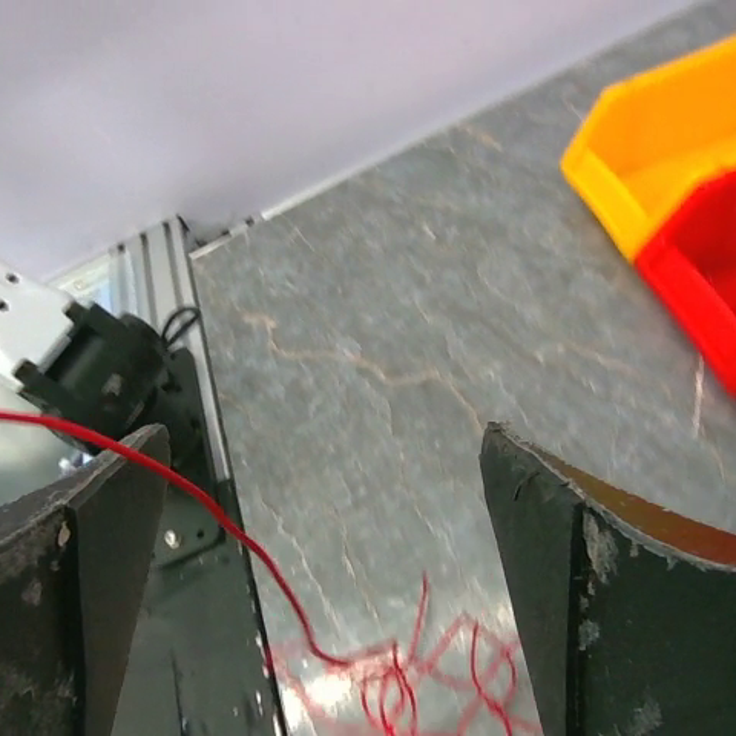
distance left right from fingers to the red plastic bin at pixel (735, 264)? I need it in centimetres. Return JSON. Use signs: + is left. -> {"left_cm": -28.1}
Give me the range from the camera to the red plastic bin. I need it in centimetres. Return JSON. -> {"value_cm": 40.5}
